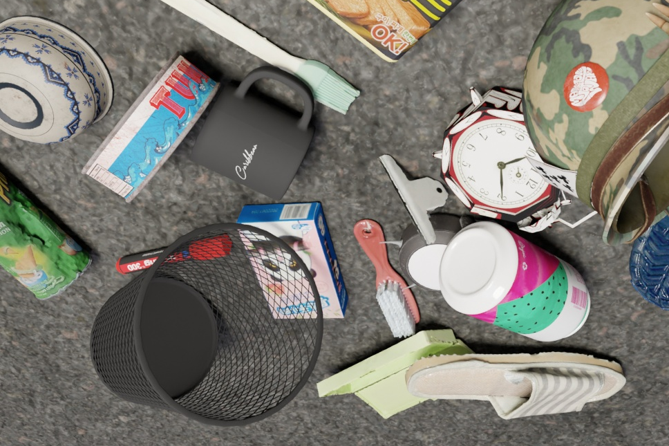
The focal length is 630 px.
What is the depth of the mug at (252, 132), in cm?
57.1
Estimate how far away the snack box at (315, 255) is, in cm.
70.8
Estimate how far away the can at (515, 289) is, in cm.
63.0
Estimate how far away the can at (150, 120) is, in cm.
54.5
